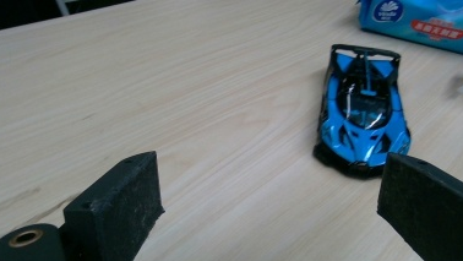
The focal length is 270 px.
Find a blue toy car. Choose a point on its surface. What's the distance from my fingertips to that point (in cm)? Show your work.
Where the fingertips would meet: at (268, 164), depth ≈ 11.4 cm
Blue toy car: at (364, 131), depth ≈ 20.1 cm
Ahead = object depth - fingertip depth = 20.1 - 11.4 = 8.7 cm
Right of the fingertips ≈ 8.0 cm
Down from the fingertips ≈ -1.9 cm
Distance = sqrt(ahead^2 + right^2 + down^2) = sqrt(8.7^2 + 8.0^2 + (-1.9)^2) = 12.0 cm
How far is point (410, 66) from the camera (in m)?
0.31
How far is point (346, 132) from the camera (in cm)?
20.1
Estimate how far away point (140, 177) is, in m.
0.08
